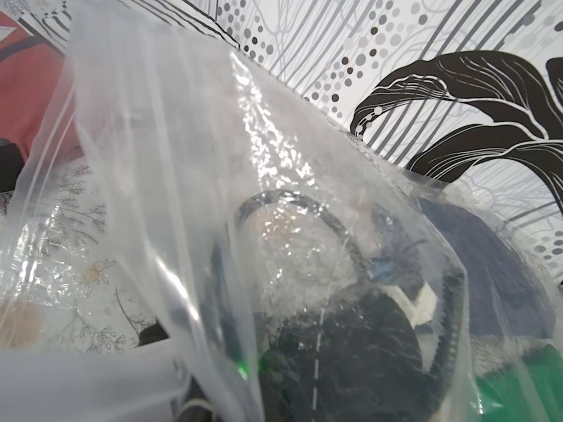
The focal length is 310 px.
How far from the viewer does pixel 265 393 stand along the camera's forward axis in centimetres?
8.1

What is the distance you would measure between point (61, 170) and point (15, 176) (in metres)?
0.043

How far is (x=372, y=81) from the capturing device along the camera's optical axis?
0.509 m

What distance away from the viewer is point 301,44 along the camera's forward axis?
1.698 feet

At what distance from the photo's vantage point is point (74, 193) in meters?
0.286

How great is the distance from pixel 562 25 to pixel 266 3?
379mm

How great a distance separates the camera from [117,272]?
0.882 feet

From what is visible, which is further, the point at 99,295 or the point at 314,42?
the point at 314,42

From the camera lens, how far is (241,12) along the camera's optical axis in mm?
524

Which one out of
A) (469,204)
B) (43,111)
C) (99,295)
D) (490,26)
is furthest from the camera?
(469,204)

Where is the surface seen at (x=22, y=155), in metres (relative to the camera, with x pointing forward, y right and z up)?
(0.262, -0.242, 0.048)

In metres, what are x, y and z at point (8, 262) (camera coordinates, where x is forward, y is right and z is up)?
(0.234, -0.230, -0.041)

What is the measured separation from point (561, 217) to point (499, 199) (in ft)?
0.264

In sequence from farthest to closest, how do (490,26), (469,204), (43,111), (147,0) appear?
(469,204) → (147,0) → (490,26) → (43,111)

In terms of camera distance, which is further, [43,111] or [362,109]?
[362,109]

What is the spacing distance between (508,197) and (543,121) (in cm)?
11.7

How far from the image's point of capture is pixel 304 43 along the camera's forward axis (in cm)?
51.5

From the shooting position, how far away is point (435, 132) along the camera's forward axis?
0.516 metres

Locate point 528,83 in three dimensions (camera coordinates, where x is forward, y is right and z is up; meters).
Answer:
(0.439, 0.313, 0.153)

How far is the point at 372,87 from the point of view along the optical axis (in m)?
0.513

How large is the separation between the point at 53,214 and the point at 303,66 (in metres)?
0.434

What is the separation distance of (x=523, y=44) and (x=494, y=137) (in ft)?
0.378

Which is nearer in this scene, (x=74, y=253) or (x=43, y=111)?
(x=74, y=253)
